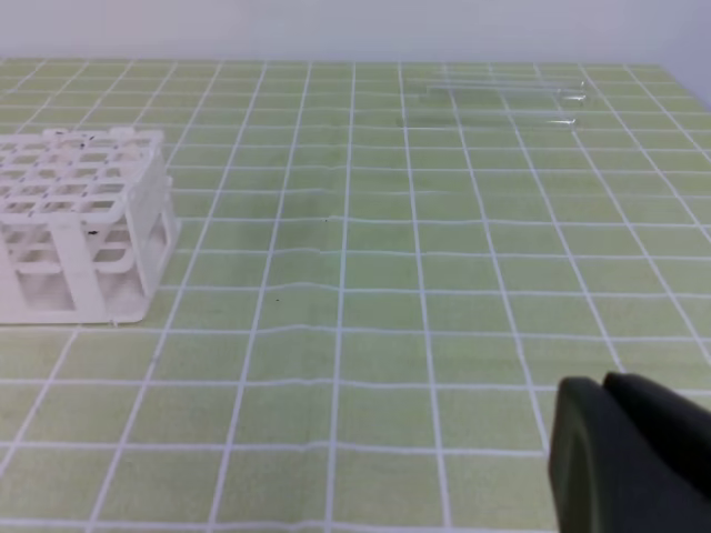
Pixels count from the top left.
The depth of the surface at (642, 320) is 37 cm.
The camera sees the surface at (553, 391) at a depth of 33 cm.
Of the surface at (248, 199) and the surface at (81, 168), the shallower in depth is the surface at (81, 168).
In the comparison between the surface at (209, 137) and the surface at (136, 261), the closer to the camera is the surface at (136, 261).
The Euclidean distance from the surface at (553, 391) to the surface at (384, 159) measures 27 cm.
